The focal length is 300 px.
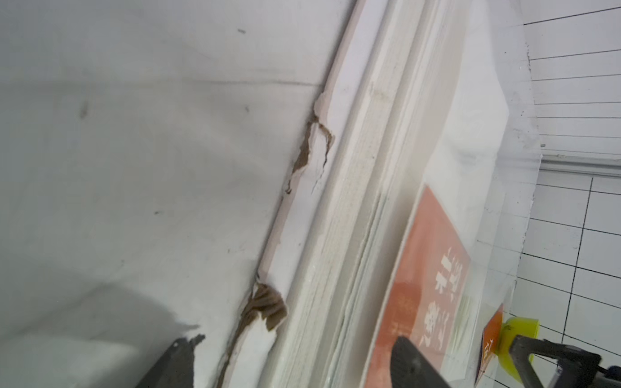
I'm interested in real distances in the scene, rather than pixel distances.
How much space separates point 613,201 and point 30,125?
3.133 feet

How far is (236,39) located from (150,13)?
0.088 ft

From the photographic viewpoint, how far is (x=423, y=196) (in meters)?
0.182

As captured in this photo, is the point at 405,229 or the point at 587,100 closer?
the point at 405,229

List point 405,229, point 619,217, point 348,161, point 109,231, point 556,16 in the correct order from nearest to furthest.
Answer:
point 109,231, point 348,161, point 405,229, point 556,16, point 619,217

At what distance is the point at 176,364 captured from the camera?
0.082m

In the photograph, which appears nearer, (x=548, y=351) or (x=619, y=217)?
(x=548, y=351)

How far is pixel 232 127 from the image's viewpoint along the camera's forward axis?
0.318 ft

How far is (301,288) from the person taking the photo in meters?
0.125

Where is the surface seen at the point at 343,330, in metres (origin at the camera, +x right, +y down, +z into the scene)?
(0.014, 0.055, 0.136)

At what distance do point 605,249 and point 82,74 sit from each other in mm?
923

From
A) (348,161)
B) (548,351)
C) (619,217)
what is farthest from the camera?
(619,217)

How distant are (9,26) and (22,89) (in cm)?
1.2

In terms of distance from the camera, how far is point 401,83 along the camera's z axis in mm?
155

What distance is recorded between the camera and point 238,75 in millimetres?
95

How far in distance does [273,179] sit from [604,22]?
491 millimetres

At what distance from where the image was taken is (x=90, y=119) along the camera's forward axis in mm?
67

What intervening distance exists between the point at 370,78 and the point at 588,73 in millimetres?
509

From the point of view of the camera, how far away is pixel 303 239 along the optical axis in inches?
5.05

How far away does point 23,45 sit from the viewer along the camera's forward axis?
0.183 ft

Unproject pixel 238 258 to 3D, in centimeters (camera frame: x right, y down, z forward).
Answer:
(-2.6, 2.2, 10.8)

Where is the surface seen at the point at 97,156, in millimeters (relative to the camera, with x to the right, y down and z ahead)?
(-52, -9, 69)

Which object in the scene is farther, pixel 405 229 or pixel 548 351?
pixel 548 351
